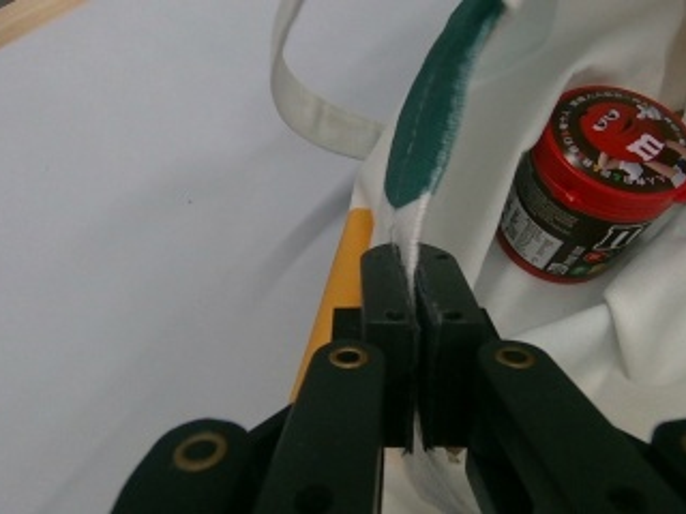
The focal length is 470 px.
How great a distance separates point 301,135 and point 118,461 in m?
0.186

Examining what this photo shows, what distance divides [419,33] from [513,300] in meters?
0.220

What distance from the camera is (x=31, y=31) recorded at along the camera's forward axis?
13.13 inches

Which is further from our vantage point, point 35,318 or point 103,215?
point 103,215

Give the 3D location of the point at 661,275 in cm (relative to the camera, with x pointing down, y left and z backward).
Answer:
(0.7, -12.6, -17.9)

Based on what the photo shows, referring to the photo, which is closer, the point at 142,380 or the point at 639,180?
the point at 639,180

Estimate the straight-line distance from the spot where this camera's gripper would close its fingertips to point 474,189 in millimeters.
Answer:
104

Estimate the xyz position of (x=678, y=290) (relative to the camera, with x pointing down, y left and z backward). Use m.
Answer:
(0.013, -0.131, -0.176)

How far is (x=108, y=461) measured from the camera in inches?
7.53

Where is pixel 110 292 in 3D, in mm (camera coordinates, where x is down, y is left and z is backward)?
(17, 114, -230)

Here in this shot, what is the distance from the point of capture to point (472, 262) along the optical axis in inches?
7.81

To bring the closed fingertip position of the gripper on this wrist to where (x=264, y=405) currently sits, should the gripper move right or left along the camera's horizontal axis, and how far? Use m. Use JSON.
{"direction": "left", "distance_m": 0.047}

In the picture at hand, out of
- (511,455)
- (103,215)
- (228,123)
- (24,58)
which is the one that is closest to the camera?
(511,455)

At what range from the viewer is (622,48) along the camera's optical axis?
0.215m

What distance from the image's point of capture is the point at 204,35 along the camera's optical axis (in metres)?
0.334

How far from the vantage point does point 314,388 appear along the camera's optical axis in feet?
0.216

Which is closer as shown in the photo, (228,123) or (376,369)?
(376,369)

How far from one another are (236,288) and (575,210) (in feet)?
0.521

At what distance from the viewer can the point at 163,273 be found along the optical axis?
23.6 cm

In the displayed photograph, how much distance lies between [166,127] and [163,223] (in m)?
0.073

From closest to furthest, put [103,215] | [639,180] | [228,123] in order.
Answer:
[639,180], [103,215], [228,123]

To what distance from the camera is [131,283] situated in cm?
23.2

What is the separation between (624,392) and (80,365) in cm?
23.1

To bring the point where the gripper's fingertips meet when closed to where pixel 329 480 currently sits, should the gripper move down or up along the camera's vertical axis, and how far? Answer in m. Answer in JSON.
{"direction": "down", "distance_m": 0.018}

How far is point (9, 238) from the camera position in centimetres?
24.5

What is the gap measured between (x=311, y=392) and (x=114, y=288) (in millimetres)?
198

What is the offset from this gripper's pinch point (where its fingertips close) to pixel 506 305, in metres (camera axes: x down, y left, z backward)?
(0.017, -0.068, -0.115)
